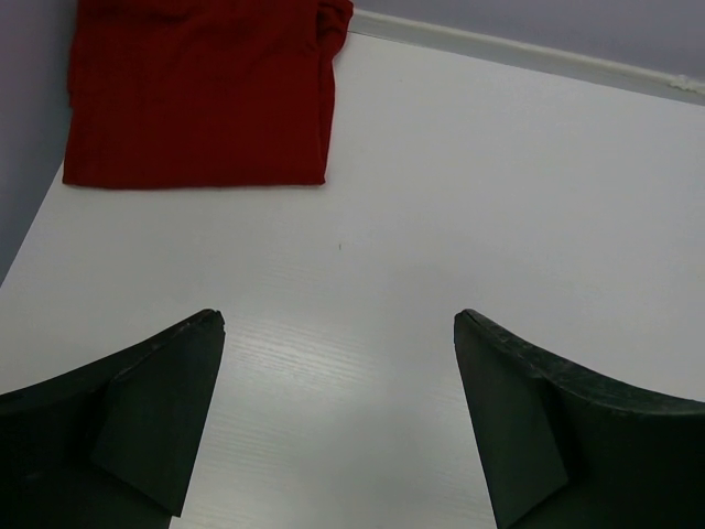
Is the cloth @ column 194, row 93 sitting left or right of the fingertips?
left

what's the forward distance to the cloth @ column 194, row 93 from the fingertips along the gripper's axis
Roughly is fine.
approx. 30 cm

